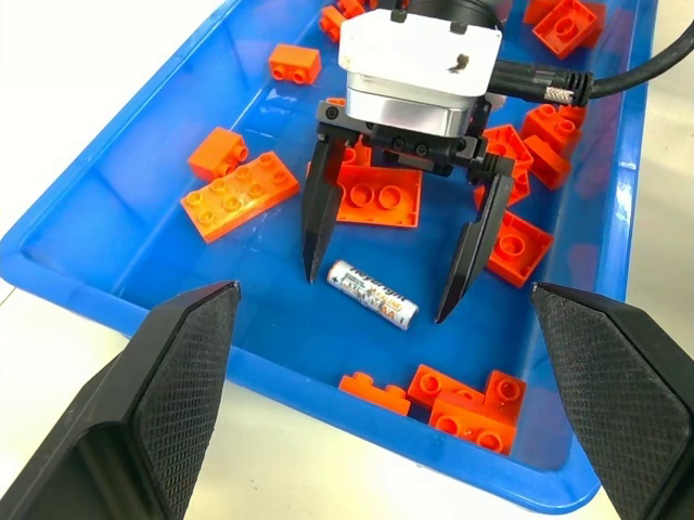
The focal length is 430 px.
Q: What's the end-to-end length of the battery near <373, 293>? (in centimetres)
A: ~4.6 cm
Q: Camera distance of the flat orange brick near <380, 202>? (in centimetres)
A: ~22.2 cm
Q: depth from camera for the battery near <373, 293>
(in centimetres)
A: ~20.0 cm
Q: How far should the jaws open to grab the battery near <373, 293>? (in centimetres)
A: ~1.3 cm
